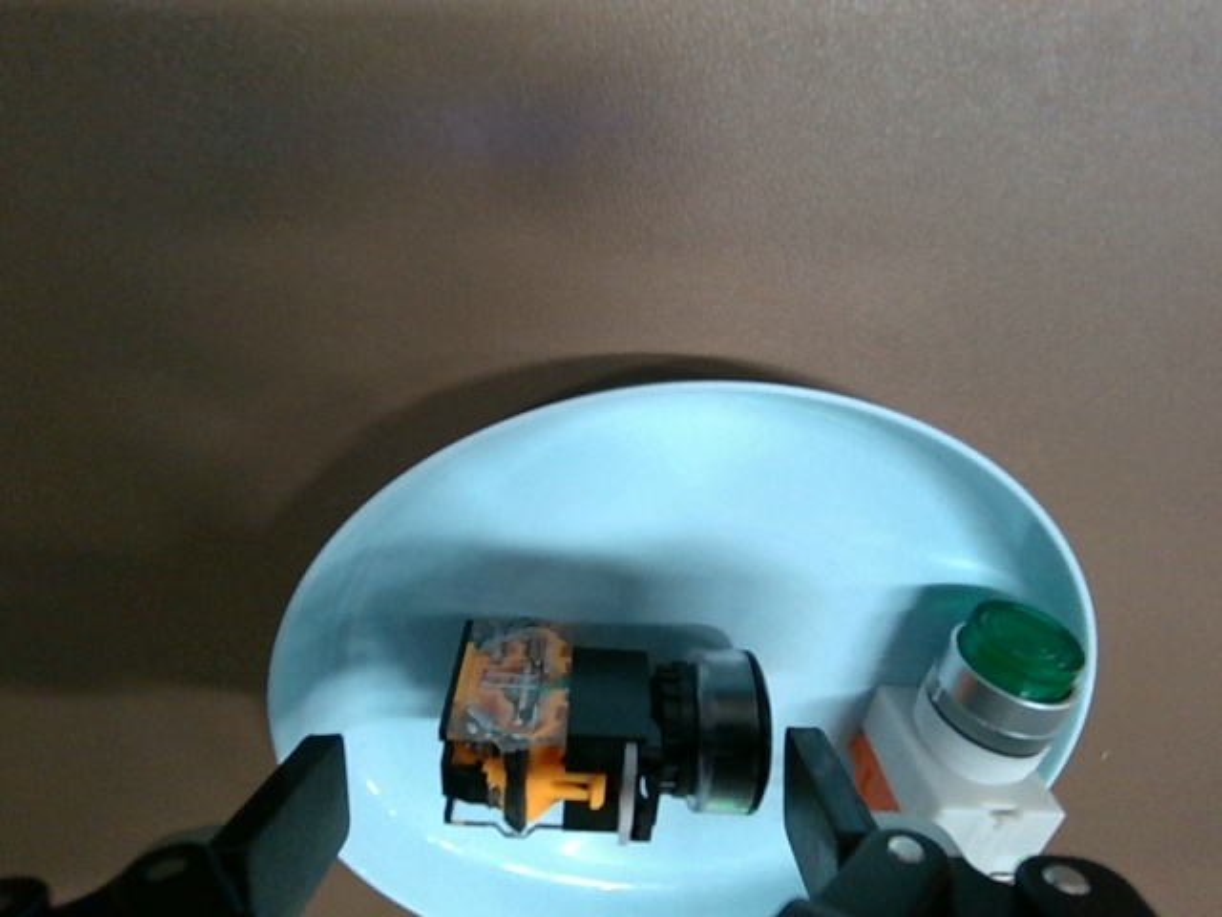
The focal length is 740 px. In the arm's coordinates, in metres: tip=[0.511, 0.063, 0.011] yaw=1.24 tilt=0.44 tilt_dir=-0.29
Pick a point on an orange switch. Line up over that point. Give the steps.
Orange switch: pixel (600, 726)
Going straight down, the gripper lands at: (570, 746)
Error right in the picture: about 0.007 m
Error up in the picture: about 0.016 m
Picture right, in the arm's axes = (cos(yaw), sin(yaw)) = (cos(1.24), sin(1.24)) = (0.325, 0.946)
Picture up, in the arm's axes = (-sin(yaw), cos(yaw)) = (-0.946, 0.325)
Move = error right * picture right + error up * picture up = 0.007 * (0.325, 0.946) + 0.016 * (-0.946, 0.325) = (-0.013, 0.012) m
New position = tip + move = (0.511, 0.063) + (-0.013, 0.012) = (0.498, 0.075) m
Length of the move = sqrt((-0.013)^2 + 0.012^2) = 0.018 m
Lined up already (within 0.02 m)? 0.018 < 0.02, so yes
